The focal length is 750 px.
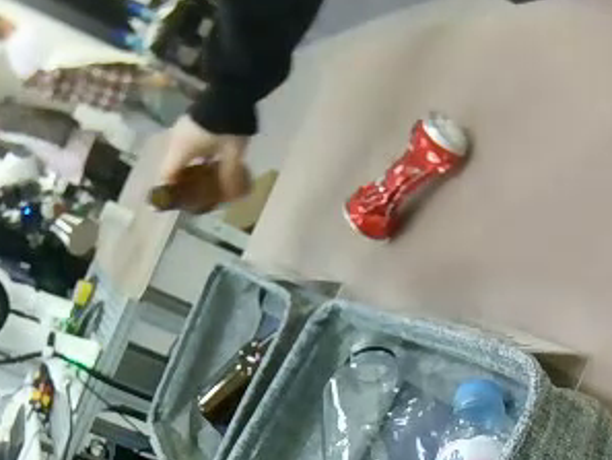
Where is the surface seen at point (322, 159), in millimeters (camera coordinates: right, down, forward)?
(22, -90, 966)

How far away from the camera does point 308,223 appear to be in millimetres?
919

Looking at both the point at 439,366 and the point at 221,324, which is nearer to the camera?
the point at 439,366

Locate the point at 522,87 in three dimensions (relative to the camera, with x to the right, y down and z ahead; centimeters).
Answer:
(18.7, -12.6, 62.8)

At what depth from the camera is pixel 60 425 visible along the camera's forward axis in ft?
7.453

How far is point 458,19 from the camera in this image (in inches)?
30.98

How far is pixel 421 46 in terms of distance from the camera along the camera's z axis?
2.767 feet

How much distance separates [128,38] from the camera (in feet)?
16.927

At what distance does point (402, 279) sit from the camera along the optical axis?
671 millimetres

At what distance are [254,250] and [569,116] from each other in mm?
573

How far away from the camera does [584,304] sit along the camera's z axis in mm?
461

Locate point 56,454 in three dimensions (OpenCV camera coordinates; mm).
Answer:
(-813, 725, 2282)

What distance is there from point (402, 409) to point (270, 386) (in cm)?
13.0

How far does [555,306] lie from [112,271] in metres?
2.133

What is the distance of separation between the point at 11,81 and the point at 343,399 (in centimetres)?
486.4

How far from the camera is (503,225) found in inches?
22.62

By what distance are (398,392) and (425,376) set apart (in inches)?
1.40

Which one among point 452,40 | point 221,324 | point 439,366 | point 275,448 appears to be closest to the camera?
point 439,366

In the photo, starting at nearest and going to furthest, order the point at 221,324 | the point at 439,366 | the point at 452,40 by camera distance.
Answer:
1. the point at 439,366
2. the point at 452,40
3. the point at 221,324

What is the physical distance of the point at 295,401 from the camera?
595mm

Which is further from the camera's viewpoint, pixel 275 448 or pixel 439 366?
pixel 275 448

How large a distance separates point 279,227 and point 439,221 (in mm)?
372

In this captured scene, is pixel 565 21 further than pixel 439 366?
Yes
